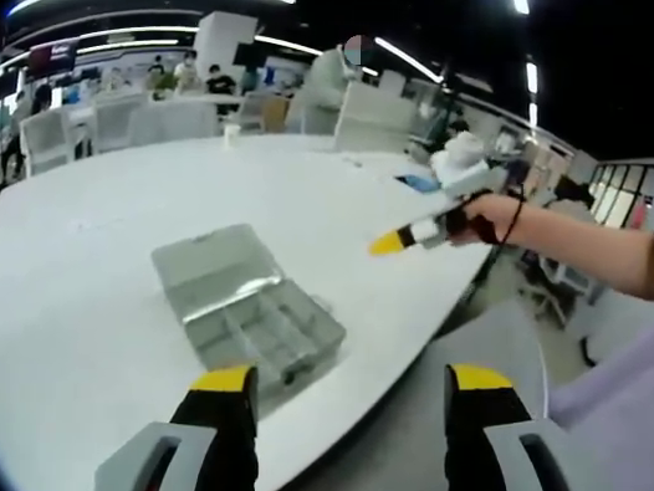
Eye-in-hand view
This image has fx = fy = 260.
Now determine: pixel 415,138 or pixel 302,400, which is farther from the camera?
pixel 415,138
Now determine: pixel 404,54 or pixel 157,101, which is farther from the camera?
pixel 404,54
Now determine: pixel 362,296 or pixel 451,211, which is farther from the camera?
pixel 362,296
